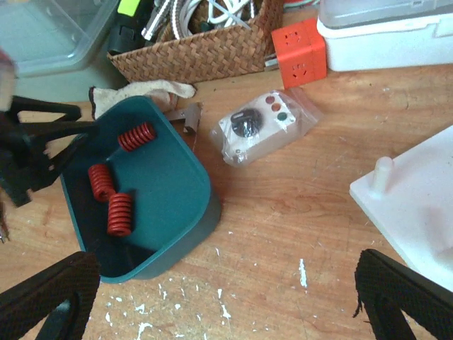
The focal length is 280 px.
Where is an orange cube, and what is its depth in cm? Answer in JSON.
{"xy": [299, 53], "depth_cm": 34.0}
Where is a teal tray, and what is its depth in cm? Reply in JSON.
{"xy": [178, 184], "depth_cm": 37.7}
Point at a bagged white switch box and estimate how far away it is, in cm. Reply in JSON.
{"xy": [258, 127], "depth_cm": 32.6}
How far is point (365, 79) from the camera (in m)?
0.356
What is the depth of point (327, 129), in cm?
34.2
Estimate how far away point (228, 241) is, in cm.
31.9
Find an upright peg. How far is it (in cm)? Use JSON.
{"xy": [382, 174], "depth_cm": 23.2}
